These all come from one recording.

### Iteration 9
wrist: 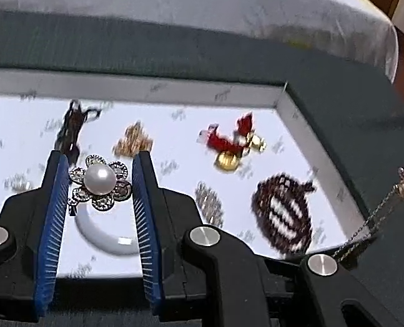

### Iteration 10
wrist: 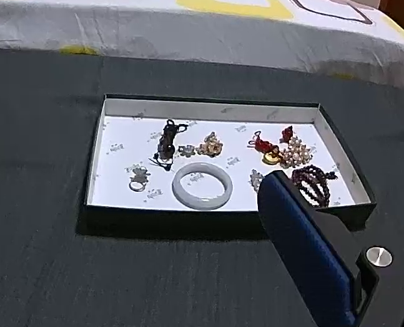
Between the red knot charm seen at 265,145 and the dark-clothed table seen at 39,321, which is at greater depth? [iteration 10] The red knot charm is deeper.
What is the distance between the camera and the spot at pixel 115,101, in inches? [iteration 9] About 14.6 inches.
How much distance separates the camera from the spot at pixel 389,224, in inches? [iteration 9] Approximately 14.4 inches.
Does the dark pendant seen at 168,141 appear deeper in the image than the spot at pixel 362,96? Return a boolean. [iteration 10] False
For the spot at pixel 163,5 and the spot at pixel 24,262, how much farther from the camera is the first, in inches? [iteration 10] Roughly 15.8 inches farther from the camera.
